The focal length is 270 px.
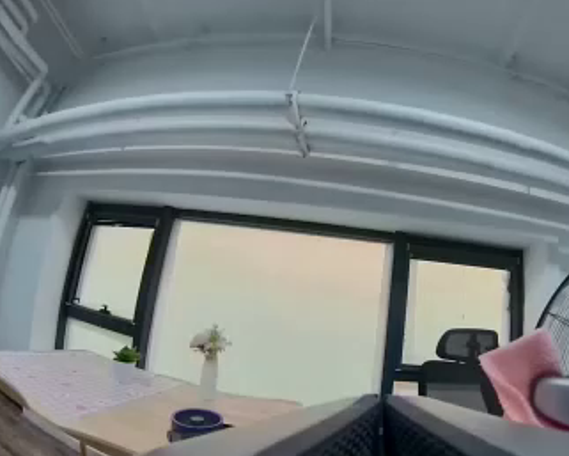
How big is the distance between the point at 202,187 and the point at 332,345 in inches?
50.46

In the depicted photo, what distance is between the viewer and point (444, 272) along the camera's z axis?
1.532m

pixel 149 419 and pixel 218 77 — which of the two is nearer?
pixel 149 419

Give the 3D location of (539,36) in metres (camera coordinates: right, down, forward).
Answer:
(1.686, -1.549, 1.193)

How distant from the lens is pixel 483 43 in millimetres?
1485

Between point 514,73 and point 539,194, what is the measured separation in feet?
4.055

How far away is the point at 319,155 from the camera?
1.464 m

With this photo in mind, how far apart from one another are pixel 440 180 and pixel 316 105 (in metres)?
0.809

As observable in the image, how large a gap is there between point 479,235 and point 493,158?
1.789ft

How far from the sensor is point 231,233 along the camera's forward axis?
2.008 metres

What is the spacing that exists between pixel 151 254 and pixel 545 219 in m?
2.720

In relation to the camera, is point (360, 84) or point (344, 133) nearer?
point (344, 133)

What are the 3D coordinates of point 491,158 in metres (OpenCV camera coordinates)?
(0.984, -0.385, 1.051)

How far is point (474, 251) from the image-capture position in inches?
58.27

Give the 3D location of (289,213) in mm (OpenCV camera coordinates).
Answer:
(32, -91, 1773)

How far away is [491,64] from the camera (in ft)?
5.173

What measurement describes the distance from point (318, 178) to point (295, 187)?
0.476 ft

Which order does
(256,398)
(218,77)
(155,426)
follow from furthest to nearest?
(218,77)
(256,398)
(155,426)

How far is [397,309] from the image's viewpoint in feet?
4.894

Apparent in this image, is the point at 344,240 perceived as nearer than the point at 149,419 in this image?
No

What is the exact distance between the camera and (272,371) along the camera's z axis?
1597 mm

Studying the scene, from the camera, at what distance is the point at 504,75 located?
154.6 centimetres

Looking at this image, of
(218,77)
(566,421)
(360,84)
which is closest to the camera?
(566,421)
